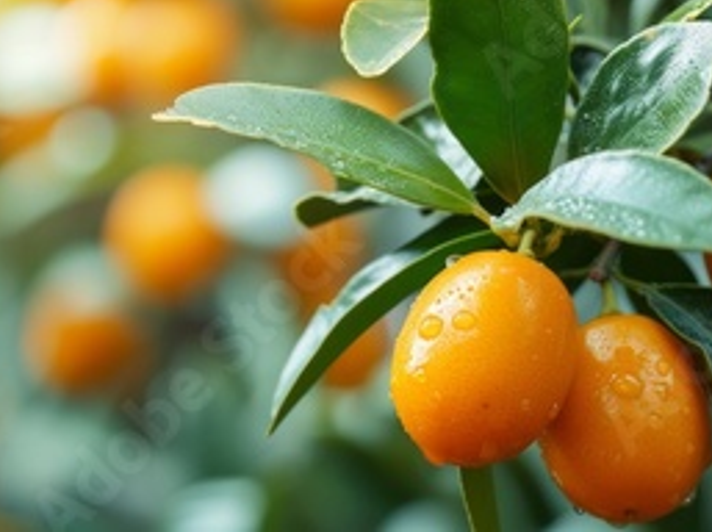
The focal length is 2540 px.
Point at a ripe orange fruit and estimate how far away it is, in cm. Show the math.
Location: (483, 358)
Edge pixels: (436, 464), (530, 259)
Size in pixels = √((530 - 436)² + (464 - 259)²) = 226 px
True size ≈ 4.0 cm
Depth = focal length · true size / size in pixels = 2540 · 4.0 / 226 = 45.0 cm
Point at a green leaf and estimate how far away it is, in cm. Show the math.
Location: (331, 139)
Edge pixels: (189, 92), (475, 198)
Size in pixels = √((475 - 189)² + (198 - 92)²) = 305 px
True size ≈ 5.6 cm
Depth = focal length · true size / size in pixels = 2540 · 5.6 / 305 = 46.6 cm
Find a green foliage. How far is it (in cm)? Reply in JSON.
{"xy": [633, 206], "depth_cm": 42.1}
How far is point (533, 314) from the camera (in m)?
0.450
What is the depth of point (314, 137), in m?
0.468
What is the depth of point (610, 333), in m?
0.475
